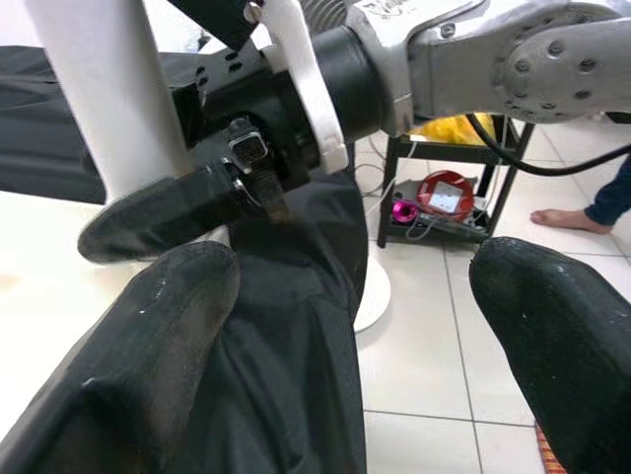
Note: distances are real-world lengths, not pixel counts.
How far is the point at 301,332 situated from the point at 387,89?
11.3cm

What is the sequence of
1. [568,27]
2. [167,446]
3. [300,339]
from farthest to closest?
[300,339] → [568,27] → [167,446]

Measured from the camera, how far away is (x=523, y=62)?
144mm

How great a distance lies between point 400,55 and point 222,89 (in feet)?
0.219

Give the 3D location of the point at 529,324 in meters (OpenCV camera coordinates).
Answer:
(0.041, 0.016, 0.078)

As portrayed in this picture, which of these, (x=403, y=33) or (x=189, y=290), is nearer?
(x=189, y=290)

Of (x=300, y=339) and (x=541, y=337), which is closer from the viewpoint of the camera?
(x=541, y=337)

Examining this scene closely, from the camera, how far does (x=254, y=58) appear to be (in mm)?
142

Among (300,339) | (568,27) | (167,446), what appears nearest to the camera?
(167,446)

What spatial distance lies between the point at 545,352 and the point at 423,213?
1.199 meters

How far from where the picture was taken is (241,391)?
16.4cm

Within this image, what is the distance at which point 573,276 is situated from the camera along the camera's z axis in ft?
0.231

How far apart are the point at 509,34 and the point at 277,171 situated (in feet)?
0.317

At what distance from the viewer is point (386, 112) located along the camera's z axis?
16.3cm

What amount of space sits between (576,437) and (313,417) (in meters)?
0.115

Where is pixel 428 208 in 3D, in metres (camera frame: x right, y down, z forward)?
(0.327, -0.098, 1.234)

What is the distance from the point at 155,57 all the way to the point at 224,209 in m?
0.060

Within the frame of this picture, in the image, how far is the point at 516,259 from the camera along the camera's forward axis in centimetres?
8.4

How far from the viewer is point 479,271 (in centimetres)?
9.8

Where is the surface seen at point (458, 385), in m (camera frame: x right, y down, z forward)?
(0.334, 0.354, 0.976)

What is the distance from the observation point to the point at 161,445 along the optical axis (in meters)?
0.063

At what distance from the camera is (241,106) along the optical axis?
143 mm

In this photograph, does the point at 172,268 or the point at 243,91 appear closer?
the point at 172,268
